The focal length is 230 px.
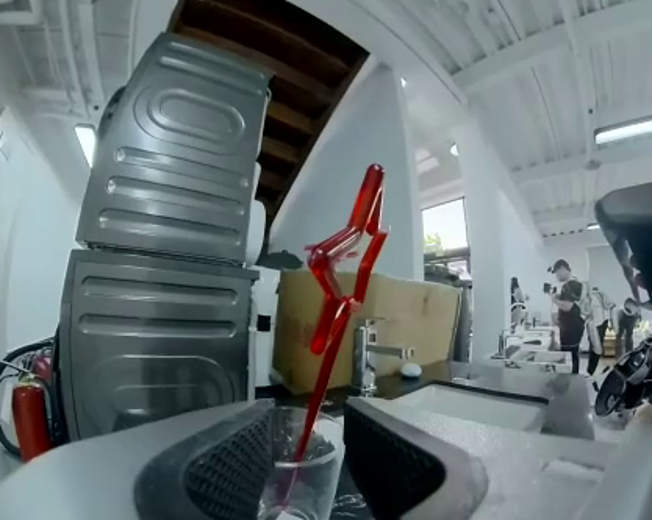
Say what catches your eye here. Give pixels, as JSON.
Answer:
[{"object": "red stick", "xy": [338, 297]}, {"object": "clear cup", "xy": [294, 500]}]

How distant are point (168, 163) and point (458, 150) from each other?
2.18m

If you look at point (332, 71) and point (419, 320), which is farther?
point (332, 71)

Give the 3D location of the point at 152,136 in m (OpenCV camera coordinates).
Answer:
(-0.492, -0.369, 0.549)

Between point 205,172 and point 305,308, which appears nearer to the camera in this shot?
point 205,172

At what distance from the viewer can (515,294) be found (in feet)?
14.38

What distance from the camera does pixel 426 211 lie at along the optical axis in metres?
6.19

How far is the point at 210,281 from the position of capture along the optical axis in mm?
610

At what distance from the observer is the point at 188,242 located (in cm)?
58.7

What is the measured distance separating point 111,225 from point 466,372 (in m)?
1.11

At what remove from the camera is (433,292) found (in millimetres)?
778

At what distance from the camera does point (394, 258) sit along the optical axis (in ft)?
4.12

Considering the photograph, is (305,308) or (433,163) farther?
(433,163)

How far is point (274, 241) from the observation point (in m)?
2.53

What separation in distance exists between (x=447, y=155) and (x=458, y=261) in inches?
123.92

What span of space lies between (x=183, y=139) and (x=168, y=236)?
1.001ft

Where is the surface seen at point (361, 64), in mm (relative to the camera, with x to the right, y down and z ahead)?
(269, -1404, 1447)

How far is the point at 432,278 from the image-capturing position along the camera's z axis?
141.2 cm
